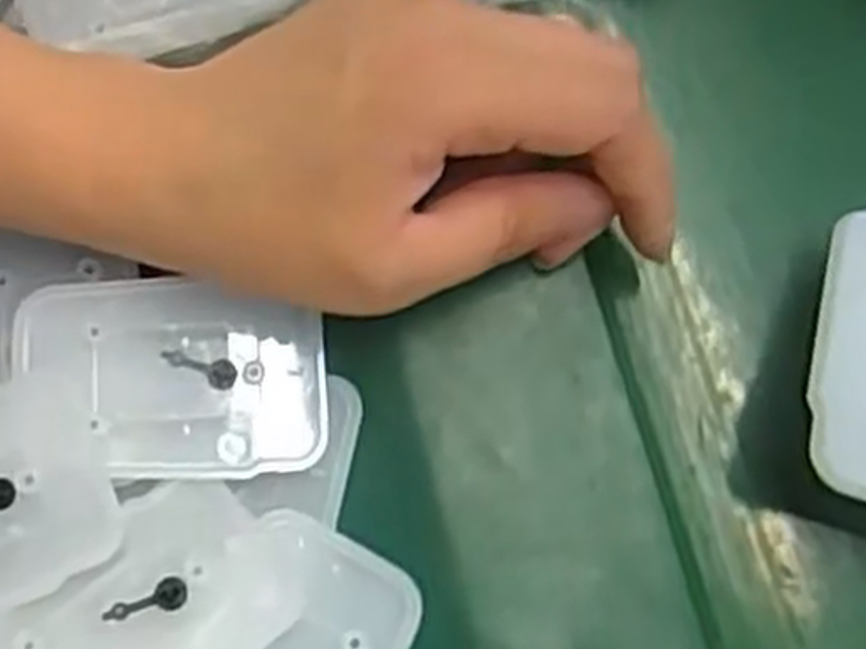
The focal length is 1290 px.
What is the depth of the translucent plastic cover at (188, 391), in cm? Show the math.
Edge pixels: (12, 373), (326, 373)
Real size ~ 7.1 cm
Apparent size = 326 - 12 = 314 px
Depth = focal length * real size / apparent size = 1290 * 7.1 / 314 = 29.2 cm
